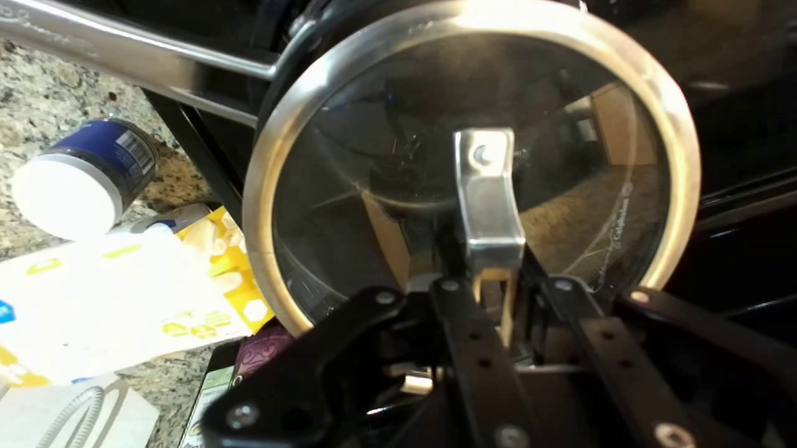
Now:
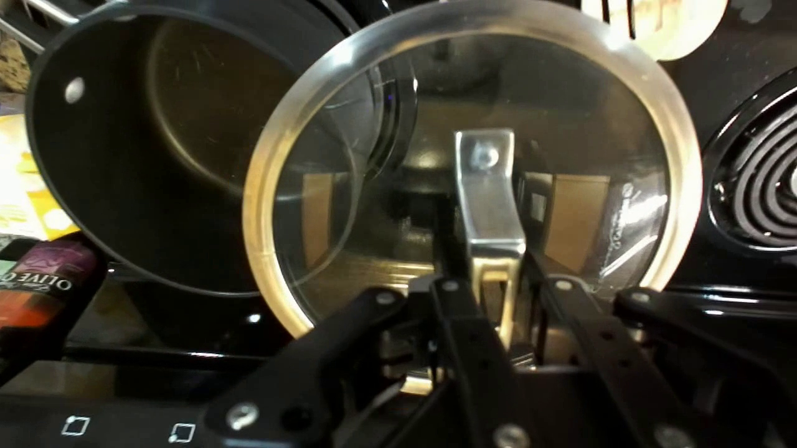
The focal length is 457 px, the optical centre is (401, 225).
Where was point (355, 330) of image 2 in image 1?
on the gripper
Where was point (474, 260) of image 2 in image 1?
moved
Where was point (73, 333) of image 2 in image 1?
hidden
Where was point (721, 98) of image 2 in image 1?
out of view
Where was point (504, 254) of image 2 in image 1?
moved
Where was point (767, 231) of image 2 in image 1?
out of view
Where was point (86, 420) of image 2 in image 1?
out of view
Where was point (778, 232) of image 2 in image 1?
out of view
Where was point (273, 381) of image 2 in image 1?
on the gripper
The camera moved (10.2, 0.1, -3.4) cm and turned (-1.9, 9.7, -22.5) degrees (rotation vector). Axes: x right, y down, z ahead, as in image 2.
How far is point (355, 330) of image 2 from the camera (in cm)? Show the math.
Same point in image 1: it moves with the camera, so can't triangulate
Depth by eye ~ 10.8 cm
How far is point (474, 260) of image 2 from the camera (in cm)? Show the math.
Same point in image 1: it moved, so can't triangulate
Depth by eye ~ 14.5 cm
